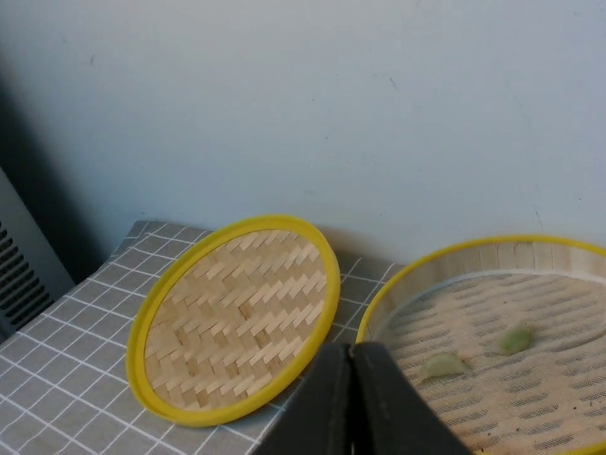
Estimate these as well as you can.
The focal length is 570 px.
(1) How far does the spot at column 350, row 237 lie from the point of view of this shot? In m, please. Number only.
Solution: 0.696
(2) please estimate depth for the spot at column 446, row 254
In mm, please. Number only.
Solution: 557
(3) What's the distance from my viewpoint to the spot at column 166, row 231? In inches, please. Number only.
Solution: 33.6
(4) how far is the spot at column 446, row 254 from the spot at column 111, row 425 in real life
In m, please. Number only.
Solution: 0.369
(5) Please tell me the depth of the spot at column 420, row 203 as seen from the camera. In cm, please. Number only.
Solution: 61.1
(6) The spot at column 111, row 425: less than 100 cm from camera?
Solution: yes
